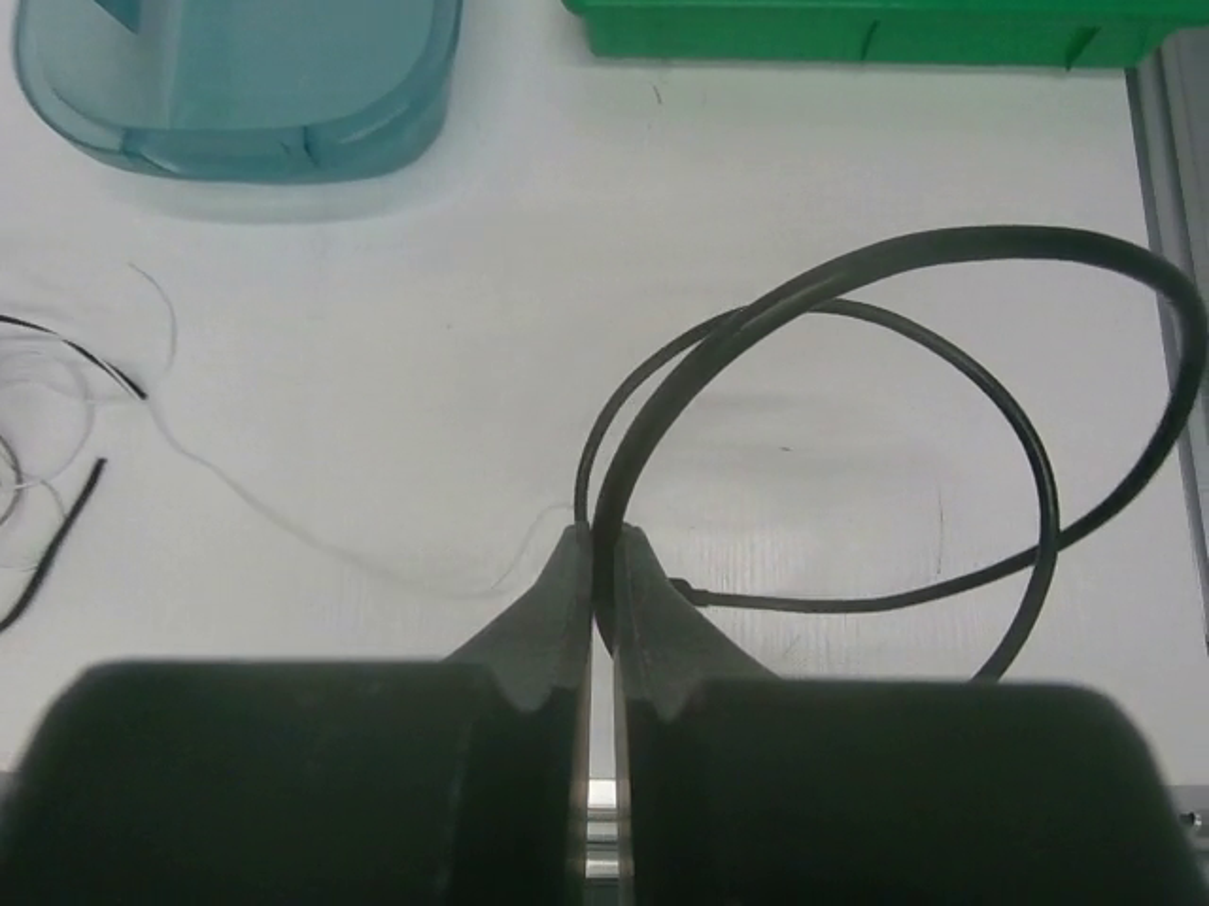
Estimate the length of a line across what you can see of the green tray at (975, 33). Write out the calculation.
Physical span ≈ 35.5 cm
Edge pixels: (588, 33), (1168, 33)
Span in the image = 1168 - 588 = 580 px
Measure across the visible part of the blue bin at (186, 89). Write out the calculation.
Physical span ≈ 23.1 cm
Edge pixels: (25, 91), (448, 91)
Span in the image = 448 - 25 = 423 px
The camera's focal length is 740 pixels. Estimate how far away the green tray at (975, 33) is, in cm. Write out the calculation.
Depth = focal length × physical span / span in the image = 740 × 35.5 / 580 = 45.3 cm
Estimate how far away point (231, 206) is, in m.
0.481
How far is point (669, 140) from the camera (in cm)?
48.3
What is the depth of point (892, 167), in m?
0.477
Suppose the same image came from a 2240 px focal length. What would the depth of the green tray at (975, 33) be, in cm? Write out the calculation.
Depth = focal length × physical span / span in the image = 2240 × 35.5 / 580 = 137.1 cm
